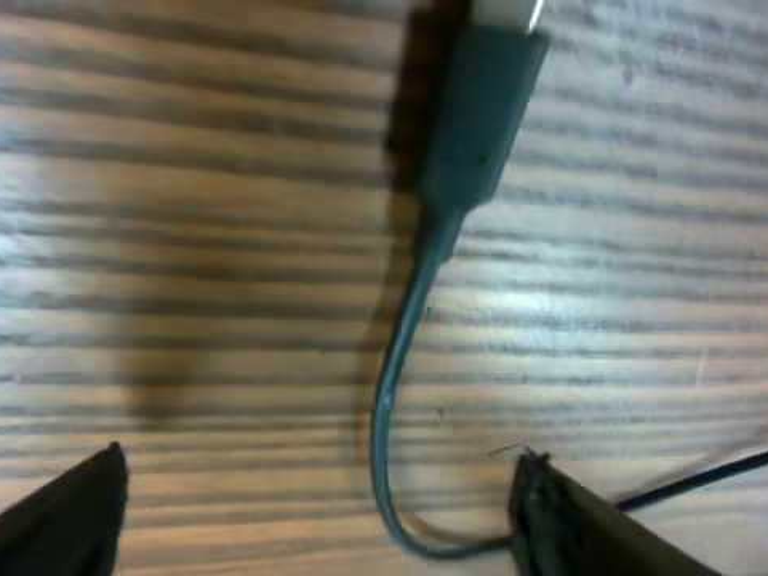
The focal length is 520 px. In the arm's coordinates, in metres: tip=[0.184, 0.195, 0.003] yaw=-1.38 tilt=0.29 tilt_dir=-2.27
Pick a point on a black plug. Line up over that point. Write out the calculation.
Black plug: at (485, 96)
Where the gripper would land: (304, 408)
Gap right in the picture: about 0.024 m
Gap up in the picture: about 0.065 m
Picture right, in the arm's axes = (cos(yaw), sin(yaw)) = (cos(-1.38), sin(-1.38)) = (0.190, -0.982)
Picture up, in the arm's axes = (-sin(yaw), cos(yaw)) = (0.982, 0.190)
Move = gap right * picture right + gap up * picture up = 0.024 * (0.190, -0.982) + 0.065 * (0.982, 0.190) = (0.068, -0.011) m
Target = tip + move = (0.184, 0.195) + (0.068, -0.011) = (0.252, 0.184) m
Distance to move = sqrt(0.068^2 + (-0.011)^2) = 0.069 m
Lined up before the move (within 0.02 m)? 0.069 >= 0.02, so no
